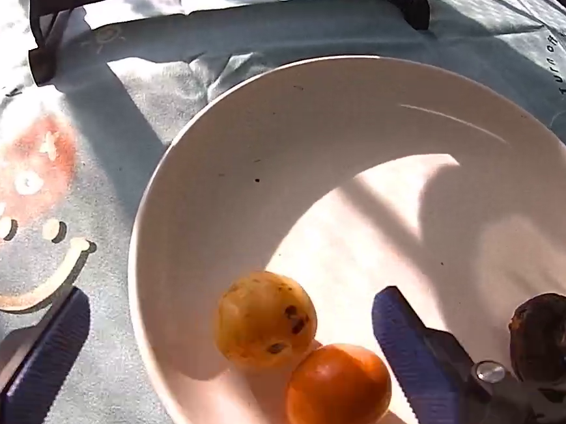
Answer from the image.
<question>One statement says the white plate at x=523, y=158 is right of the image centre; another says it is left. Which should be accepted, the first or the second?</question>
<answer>the first</answer>
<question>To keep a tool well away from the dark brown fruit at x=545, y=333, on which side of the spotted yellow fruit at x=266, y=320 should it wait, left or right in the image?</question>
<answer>left</answer>
